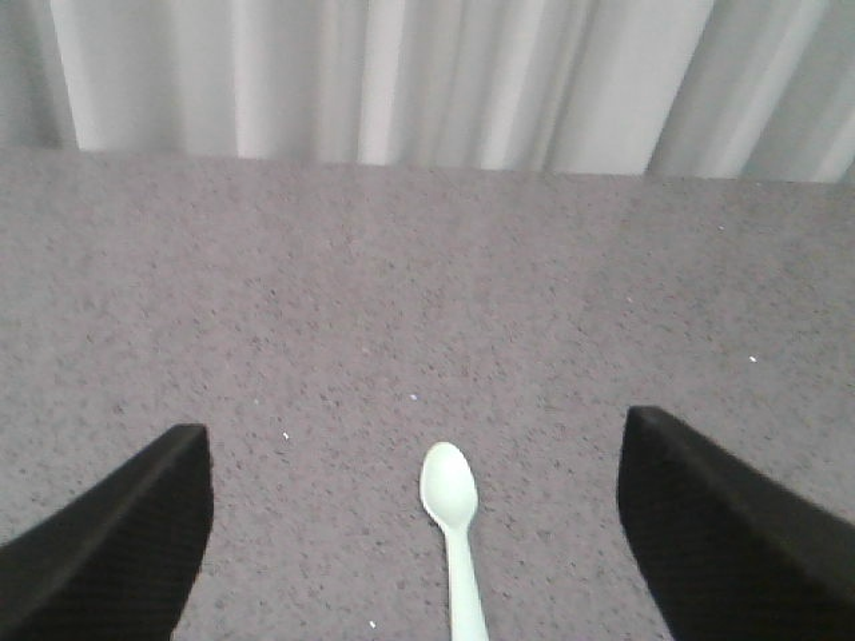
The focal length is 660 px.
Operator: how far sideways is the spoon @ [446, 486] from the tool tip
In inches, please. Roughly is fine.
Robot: 1 inch right
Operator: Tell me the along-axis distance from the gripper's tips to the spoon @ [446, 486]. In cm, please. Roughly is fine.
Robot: 22 centimetres
